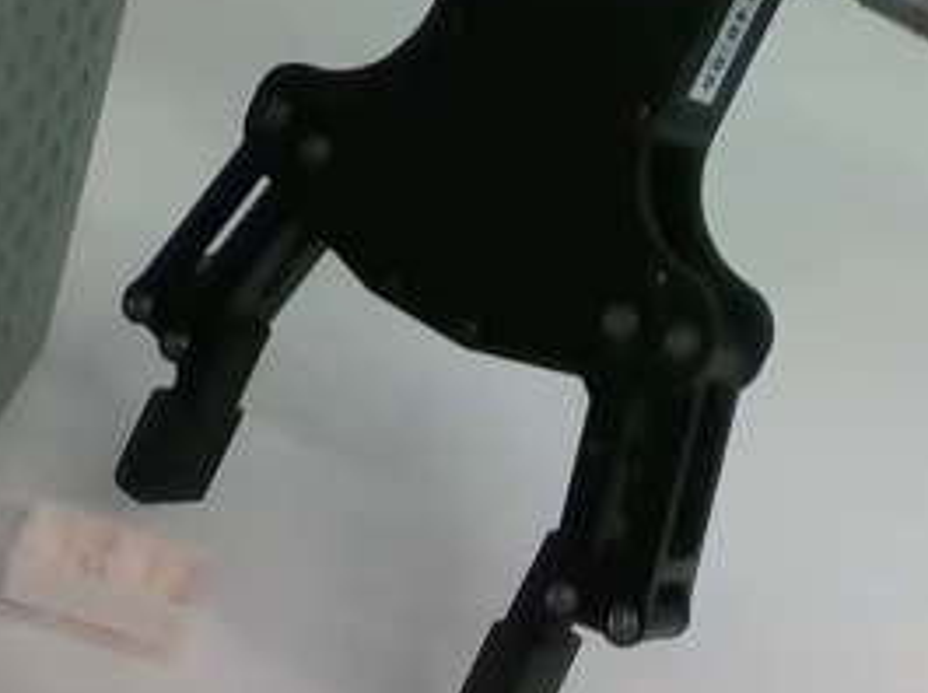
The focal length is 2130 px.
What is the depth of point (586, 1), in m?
0.301
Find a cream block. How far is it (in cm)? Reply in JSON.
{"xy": [103, 575], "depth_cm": 35.2}
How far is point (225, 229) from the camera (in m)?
0.353
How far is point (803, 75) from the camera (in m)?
0.602
